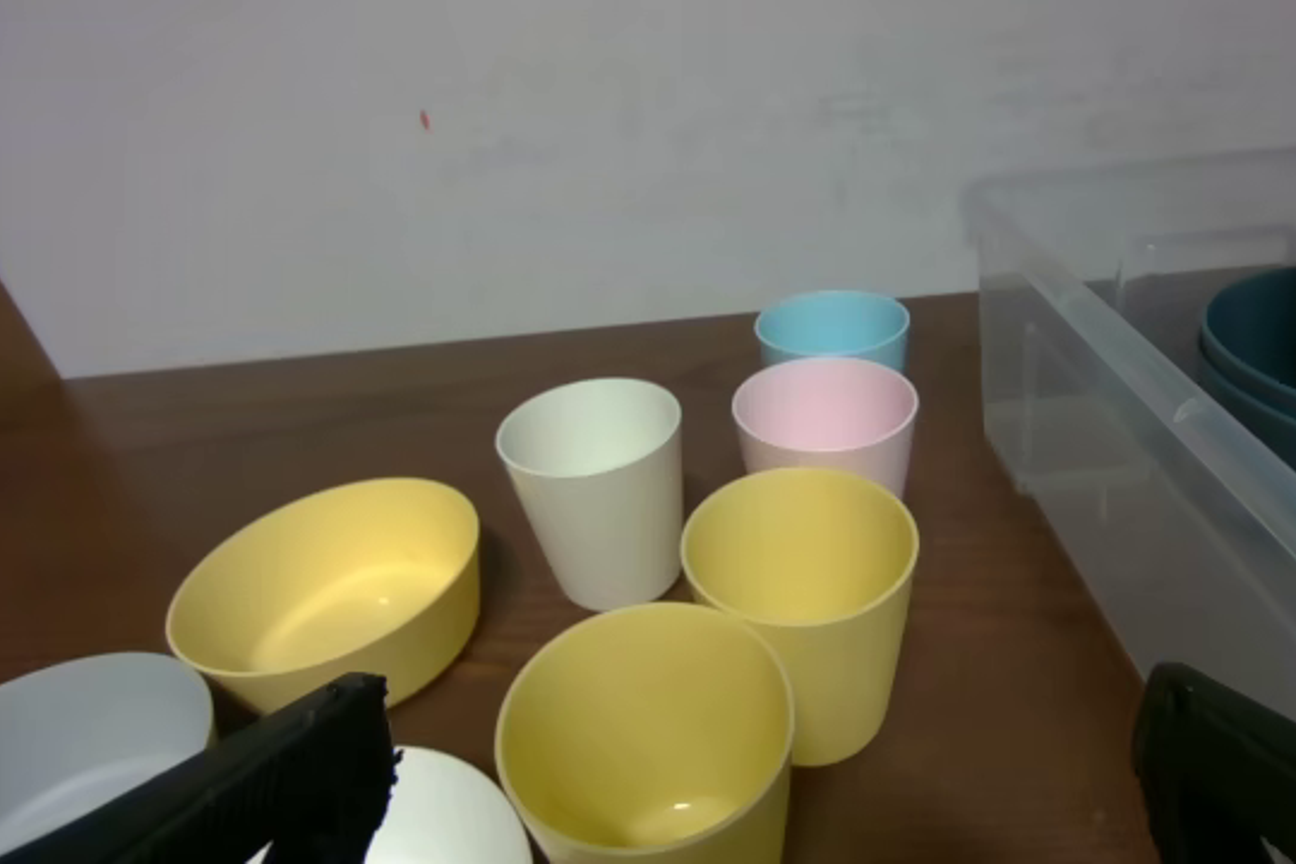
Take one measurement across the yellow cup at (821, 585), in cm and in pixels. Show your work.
True span ~ 9.0 cm
Edge pixels: (756, 474), (888, 699)
Apparent span = sqrt((888 - 756)**2 + (699 - 474)**2) = 261 px
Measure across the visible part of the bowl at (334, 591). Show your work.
True span ~ 11.7 cm
Edge pixels: (172, 604), (478, 586)
Apparent span = sqrt((478 - 172)**2 + (604 - 586)**2) = 307 px
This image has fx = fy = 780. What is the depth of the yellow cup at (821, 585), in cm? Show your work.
Distance from the camera = focal length * true span / apparent span = 780 * 9.0 / 261 = 26.9 cm
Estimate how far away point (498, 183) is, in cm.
55.6
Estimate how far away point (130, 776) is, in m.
0.29
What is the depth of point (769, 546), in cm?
29.3
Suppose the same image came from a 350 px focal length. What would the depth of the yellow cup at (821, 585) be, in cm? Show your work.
Distance from the camera = focal length * true span / apparent span = 350 * 9.0 / 261 = 12.1 cm
